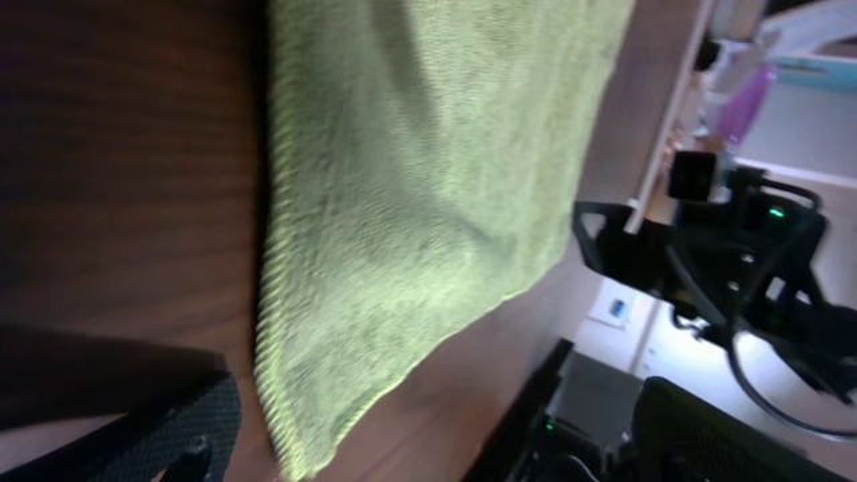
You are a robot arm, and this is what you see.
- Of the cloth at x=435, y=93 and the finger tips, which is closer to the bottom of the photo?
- the finger tips
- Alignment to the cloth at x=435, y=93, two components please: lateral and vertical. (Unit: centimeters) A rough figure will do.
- right 0 centimeters and up 6 centimeters
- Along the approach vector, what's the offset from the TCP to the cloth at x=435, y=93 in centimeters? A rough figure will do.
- about 6 centimeters
